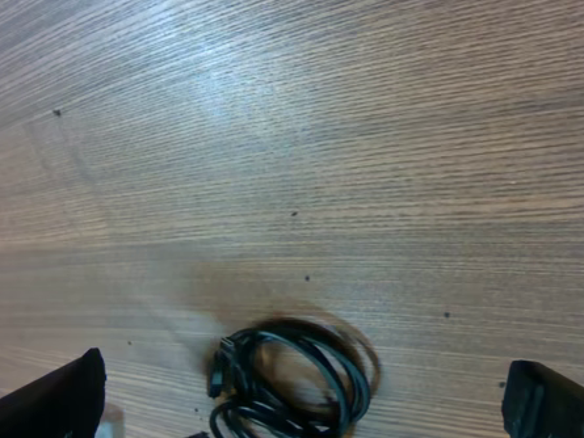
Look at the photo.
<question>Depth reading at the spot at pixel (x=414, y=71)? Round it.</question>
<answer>The z-distance from the camera to the spot at pixel (x=414, y=71) is 19 cm.</answer>
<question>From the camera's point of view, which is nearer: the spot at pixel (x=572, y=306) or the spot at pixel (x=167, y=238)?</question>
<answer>Looking at the spot at pixel (x=572, y=306) and the spot at pixel (x=167, y=238), what sits nearer the lens is the spot at pixel (x=572, y=306).</answer>
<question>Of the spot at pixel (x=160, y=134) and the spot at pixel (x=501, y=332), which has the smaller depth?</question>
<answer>In the depth comparison of the spot at pixel (x=160, y=134) and the spot at pixel (x=501, y=332), the closer one is the spot at pixel (x=501, y=332).</answer>
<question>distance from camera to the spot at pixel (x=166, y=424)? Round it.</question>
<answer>The camera sees the spot at pixel (x=166, y=424) at a depth of 42 cm.</answer>
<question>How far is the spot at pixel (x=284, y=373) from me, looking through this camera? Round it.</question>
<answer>The depth of the spot at pixel (x=284, y=373) is 31 cm.</answer>
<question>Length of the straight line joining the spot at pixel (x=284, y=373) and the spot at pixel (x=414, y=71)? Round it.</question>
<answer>The straight-line distance between the spot at pixel (x=284, y=373) and the spot at pixel (x=414, y=71) is 23 cm.</answer>
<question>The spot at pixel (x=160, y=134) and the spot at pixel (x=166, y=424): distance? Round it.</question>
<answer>The estimated distance from the spot at pixel (x=166, y=424) to the spot at pixel (x=160, y=134) is 30 cm.</answer>
